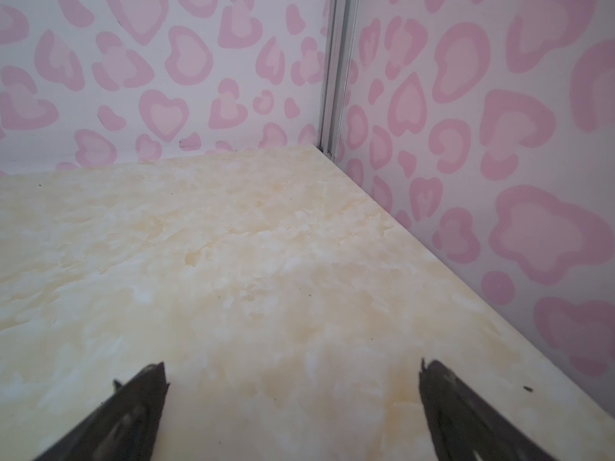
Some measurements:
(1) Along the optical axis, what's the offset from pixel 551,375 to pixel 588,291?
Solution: Around 35 mm.
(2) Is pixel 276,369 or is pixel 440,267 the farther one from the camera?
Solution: Pixel 440,267.
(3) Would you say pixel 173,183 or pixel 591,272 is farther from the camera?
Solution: Pixel 173,183.
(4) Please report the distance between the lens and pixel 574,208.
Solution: Around 233 mm.
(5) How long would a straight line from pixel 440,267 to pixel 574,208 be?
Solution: Around 111 mm.
